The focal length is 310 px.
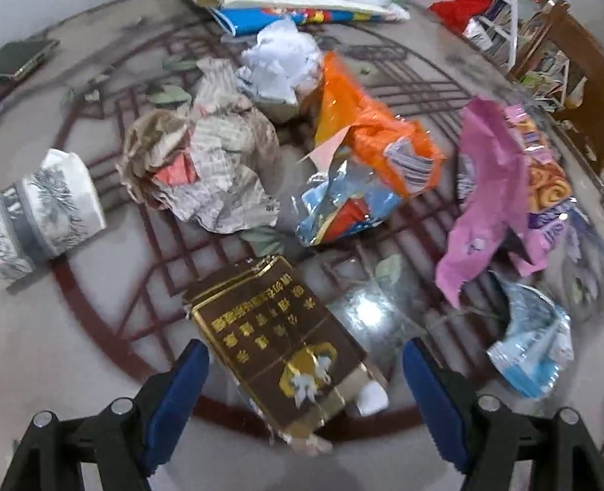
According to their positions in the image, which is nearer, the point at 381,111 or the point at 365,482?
the point at 365,482

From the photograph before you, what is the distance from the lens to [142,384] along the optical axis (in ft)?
0.394

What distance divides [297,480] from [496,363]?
0.121m

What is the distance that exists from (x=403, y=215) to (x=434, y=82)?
0.212m

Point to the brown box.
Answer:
(282, 348)

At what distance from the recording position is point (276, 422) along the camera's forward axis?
0.103 metres

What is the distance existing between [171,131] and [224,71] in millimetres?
41

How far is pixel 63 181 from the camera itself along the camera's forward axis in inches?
4.58

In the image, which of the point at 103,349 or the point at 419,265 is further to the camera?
the point at 419,265

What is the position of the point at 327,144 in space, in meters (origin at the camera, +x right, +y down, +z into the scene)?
(0.013, -0.052, 0.152)

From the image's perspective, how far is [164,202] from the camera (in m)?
0.149

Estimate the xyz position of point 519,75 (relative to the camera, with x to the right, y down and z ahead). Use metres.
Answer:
(0.420, -0.340, 0.417)

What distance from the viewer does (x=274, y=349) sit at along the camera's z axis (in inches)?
4.50

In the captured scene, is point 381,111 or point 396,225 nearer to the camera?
point 381,111

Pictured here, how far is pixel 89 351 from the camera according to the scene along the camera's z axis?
0.120m

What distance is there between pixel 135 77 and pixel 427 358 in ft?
0.964

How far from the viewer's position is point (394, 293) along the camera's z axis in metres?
0.164

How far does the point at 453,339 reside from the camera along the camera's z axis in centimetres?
15.8
